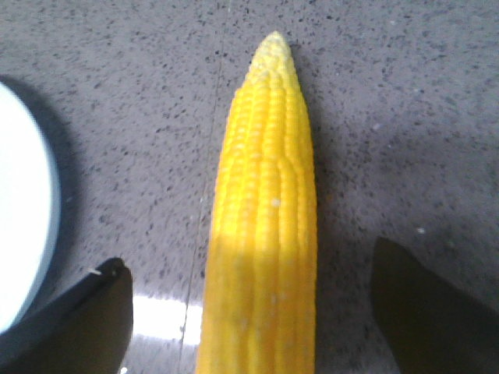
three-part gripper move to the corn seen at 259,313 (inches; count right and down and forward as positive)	[0.1, 1.1, 0.7]
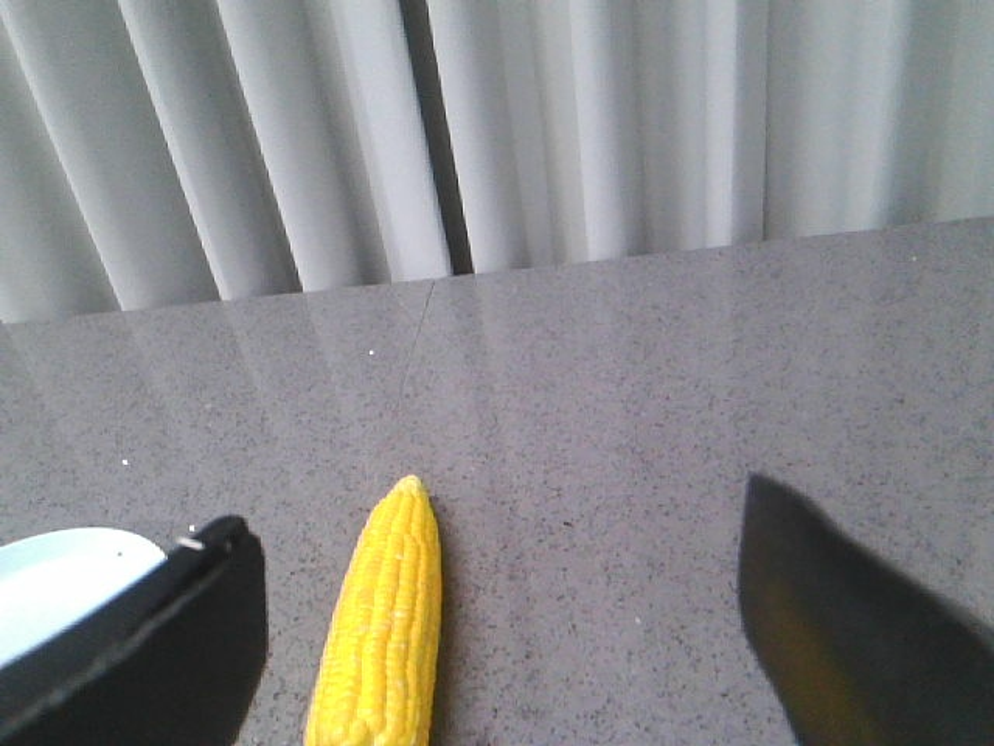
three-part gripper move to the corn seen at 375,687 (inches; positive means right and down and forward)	[-2.0, 6.1, 5.4]
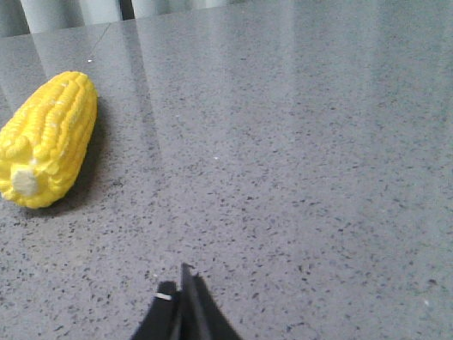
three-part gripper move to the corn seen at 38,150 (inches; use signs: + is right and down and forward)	[-3.1, -0.5, 5.0]
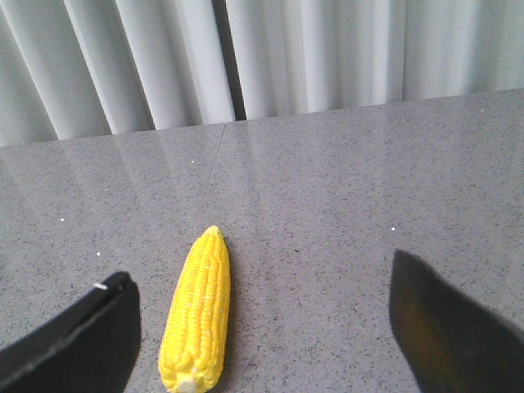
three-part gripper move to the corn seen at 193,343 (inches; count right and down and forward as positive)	[-2.0, 5.4, 5.4]
